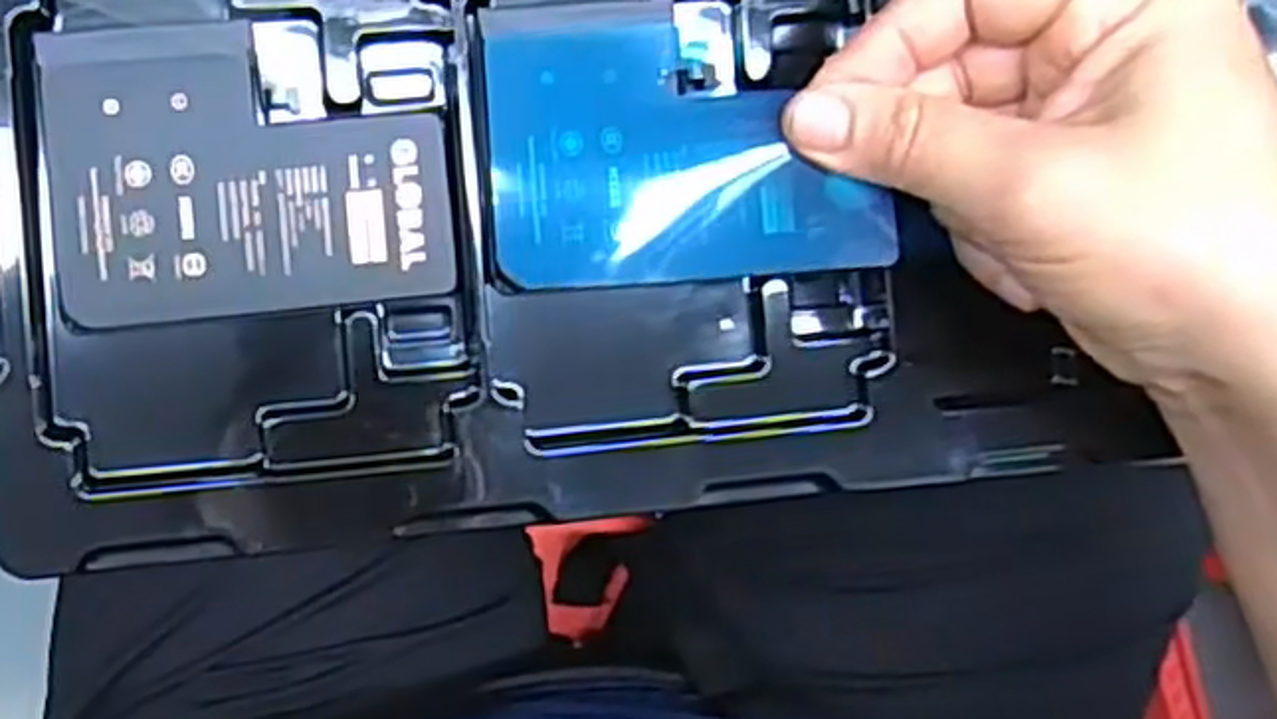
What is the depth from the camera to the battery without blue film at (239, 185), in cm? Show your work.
Edges: (40, 175), (449, 175)
True size parallel to the image plane ≈ 9.3 cm
Size in the image = 449 - 40 = 409 px
Focal length ≈ 1260 px
Depth = focal length * true size / size in the image = 1260 * 9.3 / 409 = 28.7 cm
